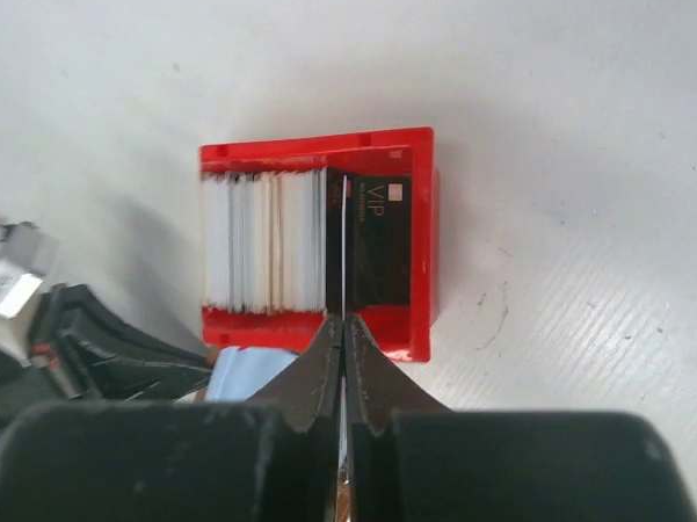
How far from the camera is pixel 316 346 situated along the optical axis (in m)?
0.113

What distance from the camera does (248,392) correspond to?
35.2 cm

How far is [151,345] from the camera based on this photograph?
334mm

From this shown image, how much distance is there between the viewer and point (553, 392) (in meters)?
0.281

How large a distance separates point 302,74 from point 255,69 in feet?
0.130

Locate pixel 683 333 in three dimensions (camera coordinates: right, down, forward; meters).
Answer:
(0.189, 0.041, 0.256)

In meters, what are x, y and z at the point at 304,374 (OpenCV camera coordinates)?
(-0.009, 0.023, 0.094)

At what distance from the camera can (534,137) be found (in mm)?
281

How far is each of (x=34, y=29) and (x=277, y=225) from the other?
0.340 metres

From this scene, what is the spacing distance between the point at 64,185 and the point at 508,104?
388 mm

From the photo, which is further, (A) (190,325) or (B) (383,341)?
(A) (190,325)

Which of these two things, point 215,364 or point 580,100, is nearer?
point 580,100

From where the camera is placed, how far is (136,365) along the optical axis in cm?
32.1

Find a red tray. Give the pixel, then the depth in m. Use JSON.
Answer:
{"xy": [425, 234], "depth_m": 0.233}

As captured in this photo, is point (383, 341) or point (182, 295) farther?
point (182, 295)

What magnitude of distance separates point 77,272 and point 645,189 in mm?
455

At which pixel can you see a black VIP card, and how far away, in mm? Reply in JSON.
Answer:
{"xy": [382, 245], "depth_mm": 276}

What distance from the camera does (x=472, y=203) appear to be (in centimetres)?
29.4

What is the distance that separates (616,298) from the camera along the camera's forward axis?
267 mm
